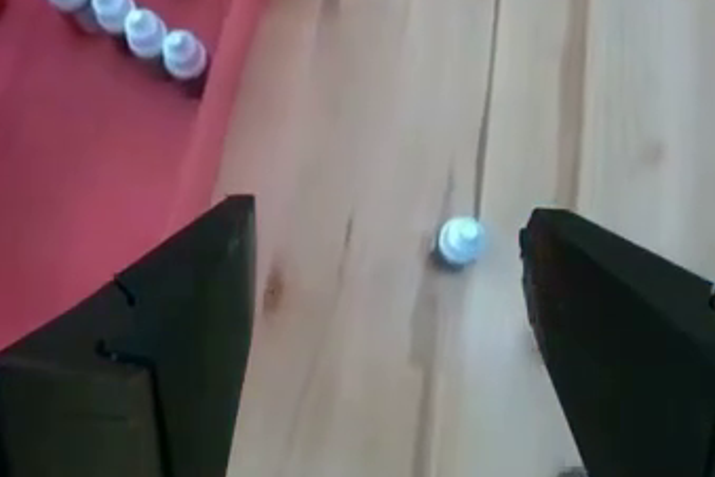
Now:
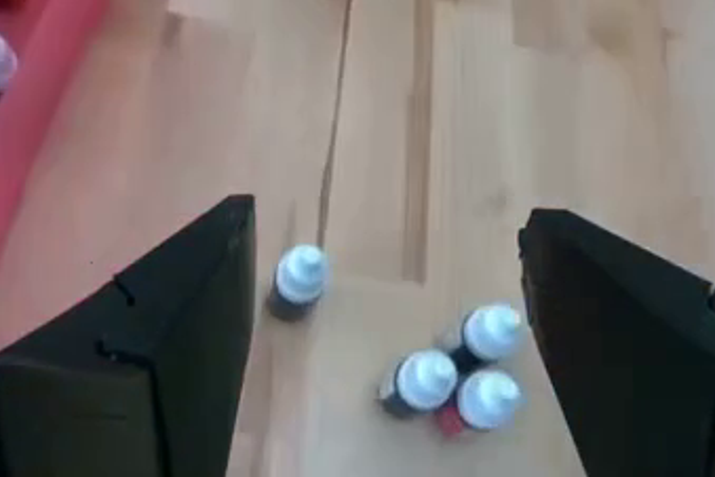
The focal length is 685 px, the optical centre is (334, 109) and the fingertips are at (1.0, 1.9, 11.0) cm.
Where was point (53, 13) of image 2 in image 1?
[236, 8]
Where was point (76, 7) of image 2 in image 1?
out of view
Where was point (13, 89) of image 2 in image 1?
[210, 77]
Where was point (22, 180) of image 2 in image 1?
[220, 147]
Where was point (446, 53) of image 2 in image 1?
[602, 0]
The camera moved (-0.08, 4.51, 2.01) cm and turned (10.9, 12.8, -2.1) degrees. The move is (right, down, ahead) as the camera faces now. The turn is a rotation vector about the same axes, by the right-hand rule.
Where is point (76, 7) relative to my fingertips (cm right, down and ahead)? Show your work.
Same point in image 1: out of view, so can't triangulate
Estimated depth ≈ 26.7 cm
Right of the camera = (x − centre x) × depth / focal length = (76 − 334) × 26.7 / 685 = -10.1 cm
Down from the camera = (y − centre y) × depth / focal length = (7 − 109) × 26.7 / 685 = -4.0 cm
Offset = (right, down, depth) − fingertips = (-10.1, -4.0, 26.7) − (1.0, 1.9, 11.0) = (-11.1, -5.9, 15.7) cm
Between the fingers? no
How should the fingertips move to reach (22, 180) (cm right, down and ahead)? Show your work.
Same point in image 1: (220, 147)
Lens distortion: small
Without the rotation = (220, 147) rotated by (-10.9, -12.8, 2.1) degrees = (43, 281)
Parallax in y = 281 − 180 = 101 px
Pixels from centre = 281 − 109 = 172 px
Depth = (focal length × move down − pixels from centre × move ahead) / parallax = (685 × 4.51 − 172 × 2.01) / 101 = (3089.35 − 345.72) / 101 = 2743.63 / 101 = 27.2 cm
Right of the camera ≈ -12.5 cm
Down from the camera ≈ 2.8 cm
Offset = (right, down, depth) − fingertips = (-12.5, 2.8, 27.2) − (1.0, 1.9, 11.0) = (-13.5, 0.9, 16.2) cm
Between the fingers? no
